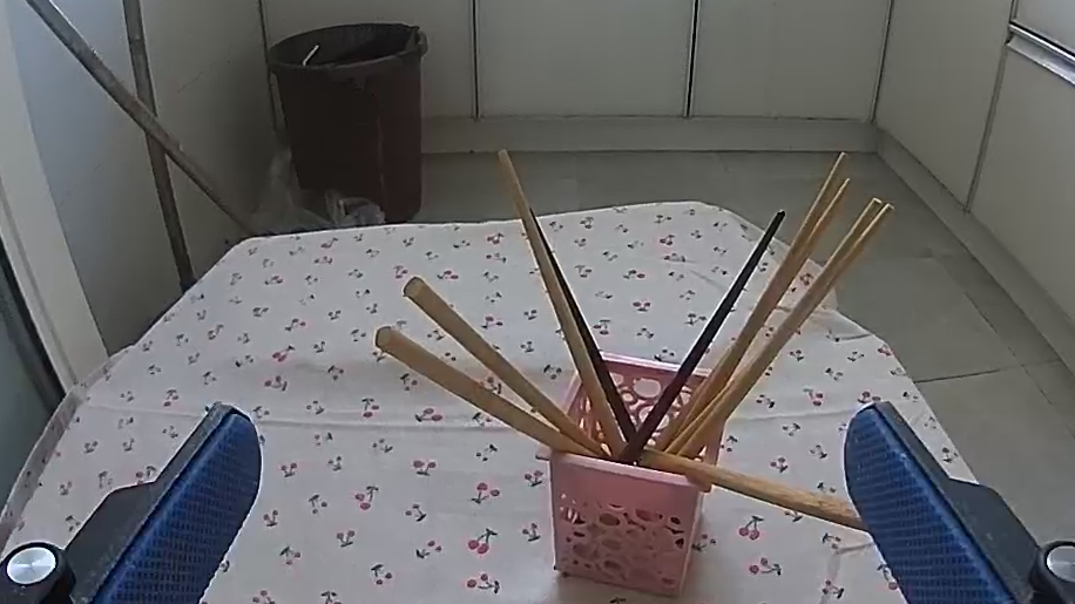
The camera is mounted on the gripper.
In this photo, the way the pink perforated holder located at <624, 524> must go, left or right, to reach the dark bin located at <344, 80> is left.
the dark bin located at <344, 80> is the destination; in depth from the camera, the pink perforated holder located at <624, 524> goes farther
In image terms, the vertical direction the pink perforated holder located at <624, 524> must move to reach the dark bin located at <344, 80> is up.
